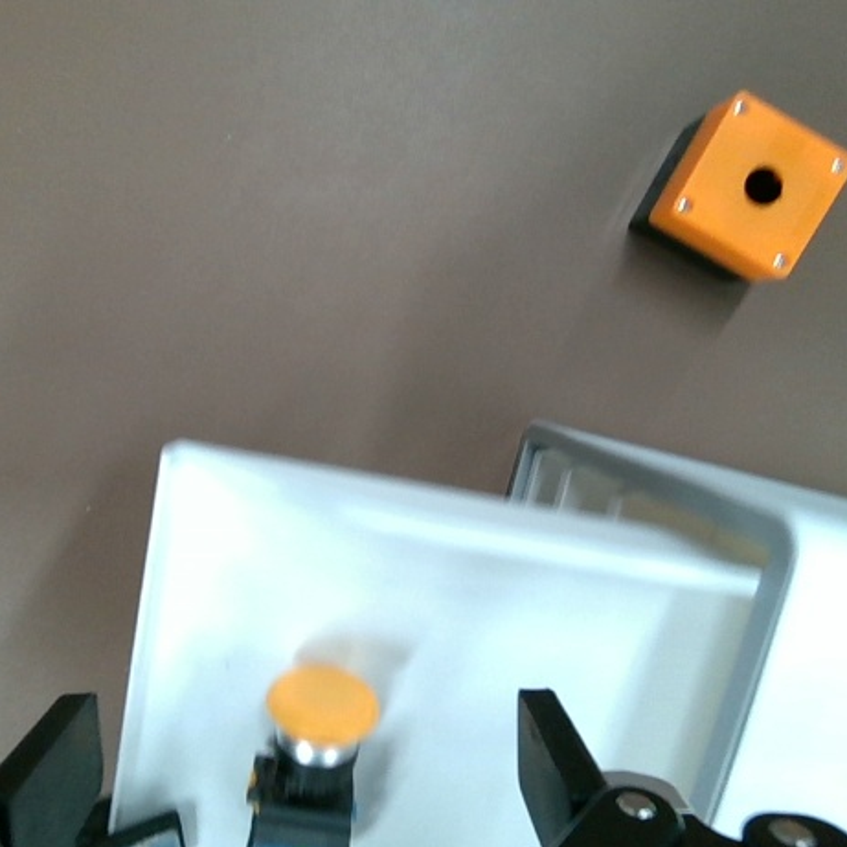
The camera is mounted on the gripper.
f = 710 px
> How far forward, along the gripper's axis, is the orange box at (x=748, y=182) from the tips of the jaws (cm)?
25.4 centimetres.
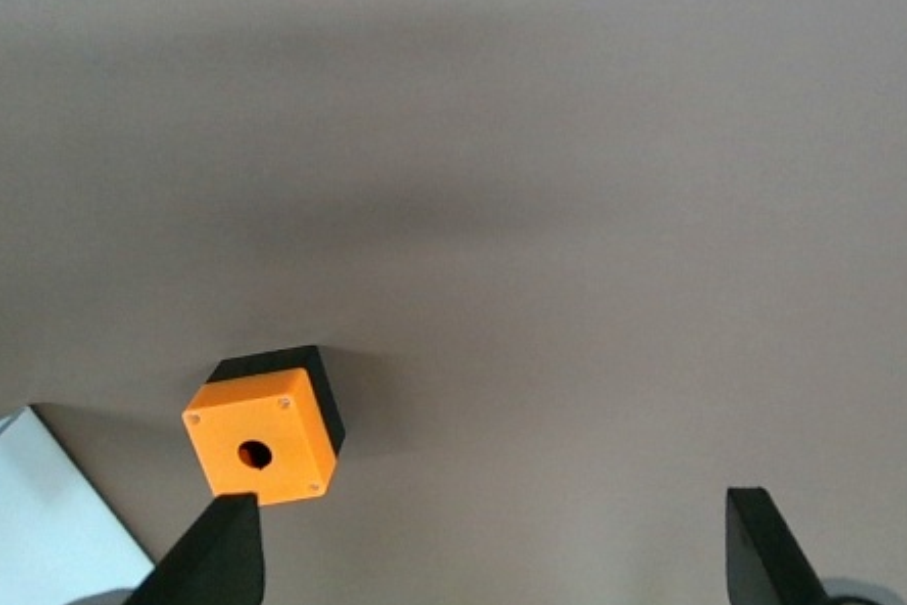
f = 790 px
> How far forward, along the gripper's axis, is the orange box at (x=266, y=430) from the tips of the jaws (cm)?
32.3 centimetres.
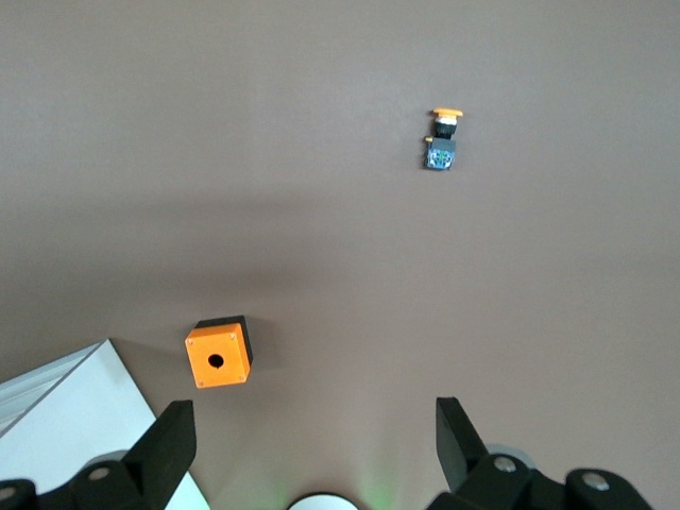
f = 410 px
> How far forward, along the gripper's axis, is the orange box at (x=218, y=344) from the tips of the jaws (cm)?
40.0 centimetres.
